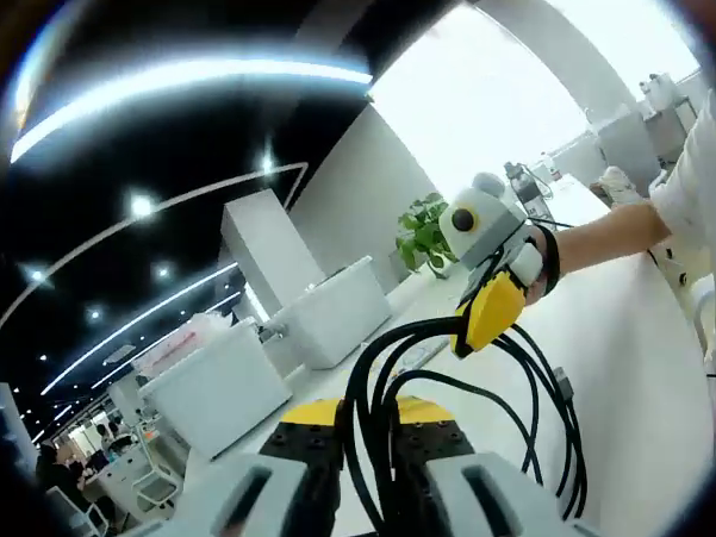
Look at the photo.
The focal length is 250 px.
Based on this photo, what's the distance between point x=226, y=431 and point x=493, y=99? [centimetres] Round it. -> 289 centimetres
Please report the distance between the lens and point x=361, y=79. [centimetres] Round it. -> 205 centimetres
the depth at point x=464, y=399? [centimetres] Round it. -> 28 centimetres
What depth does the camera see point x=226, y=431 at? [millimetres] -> 519 millimetres
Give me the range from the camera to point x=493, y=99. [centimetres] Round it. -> 171 centimetres
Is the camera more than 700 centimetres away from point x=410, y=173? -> no
